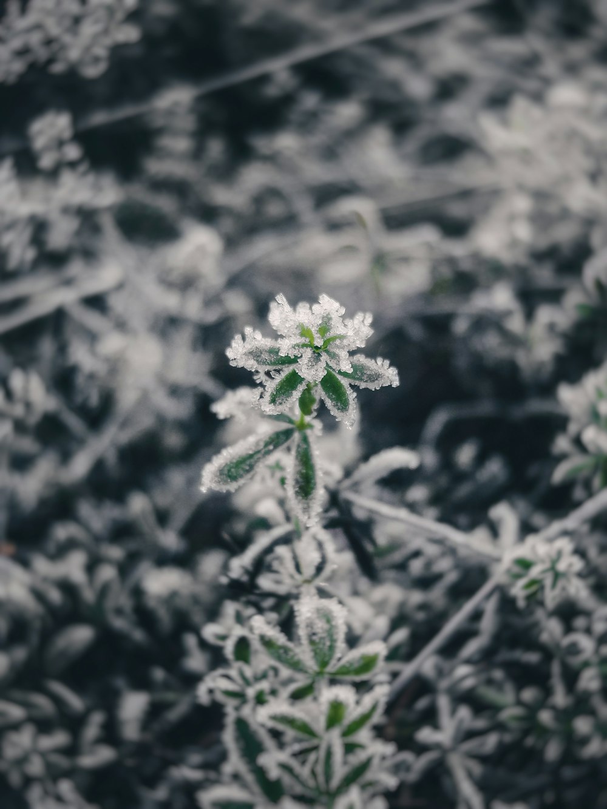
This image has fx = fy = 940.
From the viewpoint of this photo, the thin branch @ 424,524 is 13 centimeters away.
Of the green leaf @ 251,759 and pixel 577,136, the one sitting further away is pixel 577,136.
The distance from the camera to the frost-covered leaf @ 242,460 is 10 centimeters.
Pixel 271,215 sits 15 centimeters from the camera.
The image puts pixel 82,548 at a depth of 13 centimeters.
